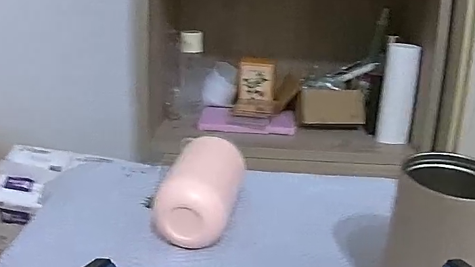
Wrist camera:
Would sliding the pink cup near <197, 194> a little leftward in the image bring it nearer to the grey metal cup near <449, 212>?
No.

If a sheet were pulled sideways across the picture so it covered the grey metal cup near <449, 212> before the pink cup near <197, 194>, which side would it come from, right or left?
Right.

